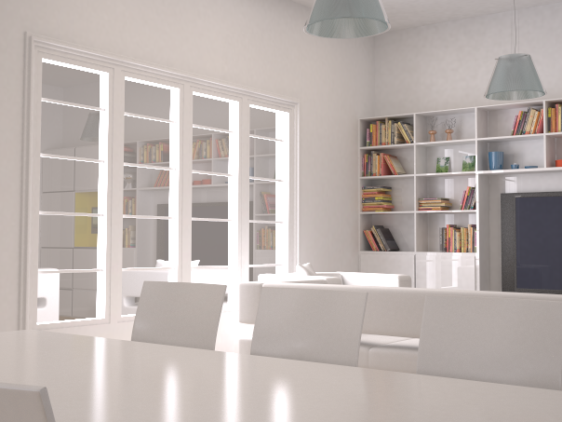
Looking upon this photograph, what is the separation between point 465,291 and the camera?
14.6 feet

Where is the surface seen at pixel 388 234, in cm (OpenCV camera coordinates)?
(117, 25, 917)

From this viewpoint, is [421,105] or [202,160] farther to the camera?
[421,105]

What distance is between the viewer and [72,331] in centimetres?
580

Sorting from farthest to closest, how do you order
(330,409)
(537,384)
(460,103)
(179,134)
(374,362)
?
1. (460,103)
2. (179,134)
3. (374,362)
4. (537,384)
5. (330,409)

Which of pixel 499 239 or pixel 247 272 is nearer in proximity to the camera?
pixel 247 272

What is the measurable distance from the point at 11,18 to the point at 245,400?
13.7ft

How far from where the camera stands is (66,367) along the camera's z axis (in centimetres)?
246

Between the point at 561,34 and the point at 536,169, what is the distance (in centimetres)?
142

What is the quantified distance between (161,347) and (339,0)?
2.16 m

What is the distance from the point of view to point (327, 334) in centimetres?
310

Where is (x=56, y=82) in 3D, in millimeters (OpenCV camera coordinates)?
(-1603, -917, 5771)

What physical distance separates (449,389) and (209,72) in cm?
528

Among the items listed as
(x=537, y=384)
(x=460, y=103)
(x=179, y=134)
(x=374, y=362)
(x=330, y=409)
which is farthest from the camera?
(x=460, y=103)

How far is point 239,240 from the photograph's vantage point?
7.42 m

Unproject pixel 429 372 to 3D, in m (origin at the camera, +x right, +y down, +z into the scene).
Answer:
(0.49, 0.54, 2.83)

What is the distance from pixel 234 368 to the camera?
8.24 ft

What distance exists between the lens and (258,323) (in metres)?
3.27

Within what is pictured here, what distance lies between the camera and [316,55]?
8538 millimetres

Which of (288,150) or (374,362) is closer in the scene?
(374,362)

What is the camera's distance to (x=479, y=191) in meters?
8.43

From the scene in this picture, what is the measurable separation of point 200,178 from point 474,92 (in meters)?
3.40

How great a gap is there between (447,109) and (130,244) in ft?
13.8
